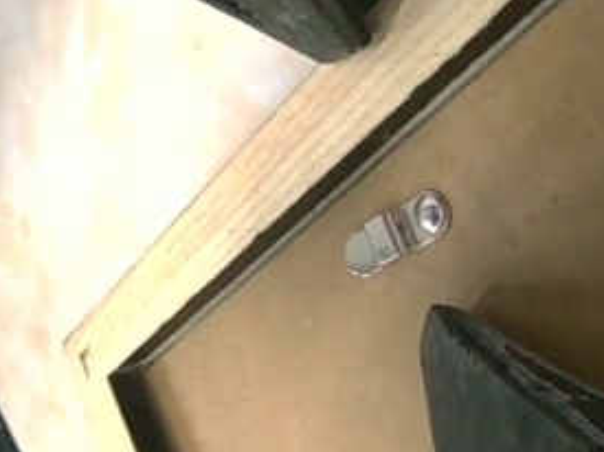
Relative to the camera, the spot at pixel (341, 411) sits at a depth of eighteen centimetres.
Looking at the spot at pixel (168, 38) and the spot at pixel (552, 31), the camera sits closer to the spot at pixel (552, 31).
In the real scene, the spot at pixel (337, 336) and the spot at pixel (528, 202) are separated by five centimetres, point to point.
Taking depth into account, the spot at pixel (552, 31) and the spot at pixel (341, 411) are eight centimetres apart.
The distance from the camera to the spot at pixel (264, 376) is nineteen centimetres.
